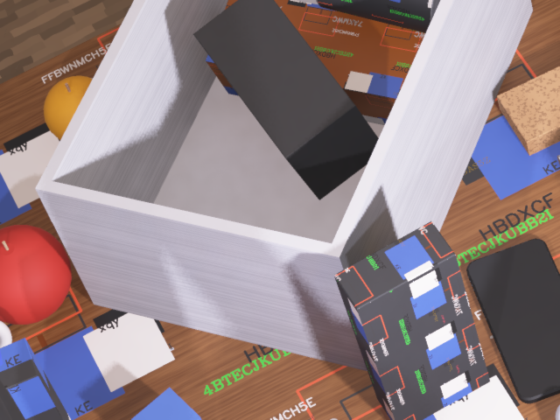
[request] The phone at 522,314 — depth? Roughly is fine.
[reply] 1.9 m
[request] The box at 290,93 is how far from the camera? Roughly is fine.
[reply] 1.9 m
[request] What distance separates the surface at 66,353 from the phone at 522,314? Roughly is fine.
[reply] 0.4 m
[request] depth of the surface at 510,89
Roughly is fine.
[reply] 2.0 m
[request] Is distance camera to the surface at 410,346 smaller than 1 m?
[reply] no
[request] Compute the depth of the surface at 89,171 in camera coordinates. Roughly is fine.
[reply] 1.9 m
